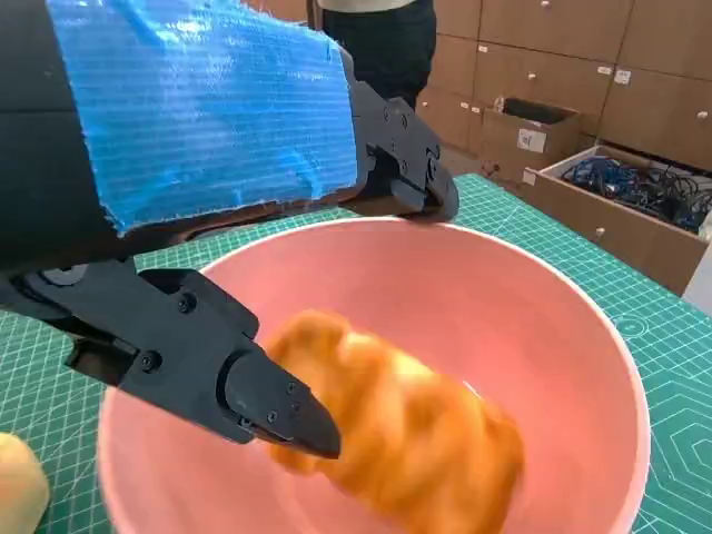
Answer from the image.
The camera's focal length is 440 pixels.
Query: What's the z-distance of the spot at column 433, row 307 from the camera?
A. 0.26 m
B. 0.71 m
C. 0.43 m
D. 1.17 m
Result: A
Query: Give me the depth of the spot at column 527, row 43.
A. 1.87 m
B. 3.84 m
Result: A
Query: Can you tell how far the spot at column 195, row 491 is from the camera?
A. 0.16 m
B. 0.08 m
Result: A
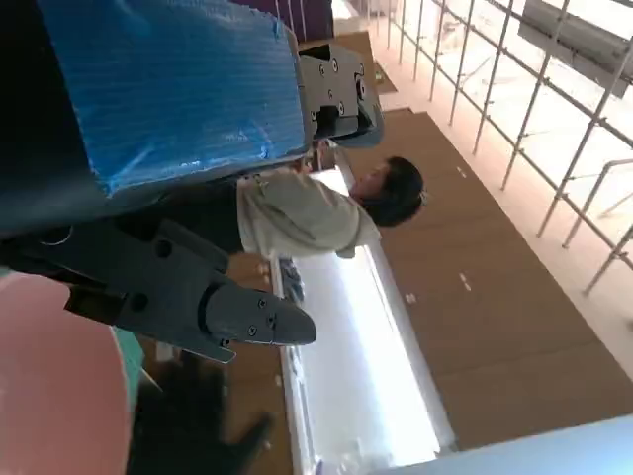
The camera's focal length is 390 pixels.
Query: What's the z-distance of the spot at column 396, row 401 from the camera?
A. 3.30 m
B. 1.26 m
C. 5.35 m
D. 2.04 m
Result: D
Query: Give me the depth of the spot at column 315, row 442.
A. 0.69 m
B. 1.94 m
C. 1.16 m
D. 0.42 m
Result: B
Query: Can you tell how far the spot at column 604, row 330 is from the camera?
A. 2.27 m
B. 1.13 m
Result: A
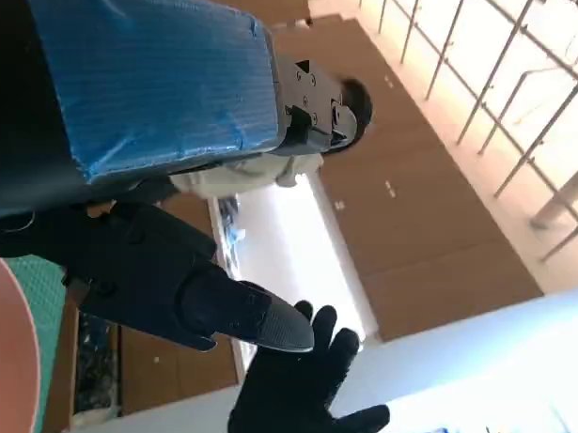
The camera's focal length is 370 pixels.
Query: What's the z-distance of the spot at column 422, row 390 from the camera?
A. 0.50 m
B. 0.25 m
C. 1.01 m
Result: C
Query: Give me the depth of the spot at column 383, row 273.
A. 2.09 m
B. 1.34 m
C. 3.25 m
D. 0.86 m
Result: A
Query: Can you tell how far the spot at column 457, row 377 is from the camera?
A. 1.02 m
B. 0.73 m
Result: A
